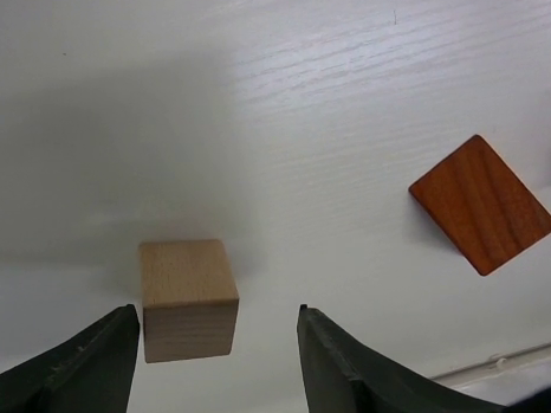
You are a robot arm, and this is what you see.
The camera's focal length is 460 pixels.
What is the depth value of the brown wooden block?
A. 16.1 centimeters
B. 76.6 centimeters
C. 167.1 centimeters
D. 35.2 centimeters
A.
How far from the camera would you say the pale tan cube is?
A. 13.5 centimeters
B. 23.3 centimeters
A.
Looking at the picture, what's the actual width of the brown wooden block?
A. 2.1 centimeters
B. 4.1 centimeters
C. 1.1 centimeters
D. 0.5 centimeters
B.
